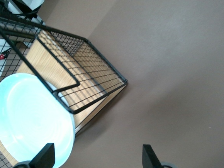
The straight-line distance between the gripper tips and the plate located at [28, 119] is 191 millimetres.
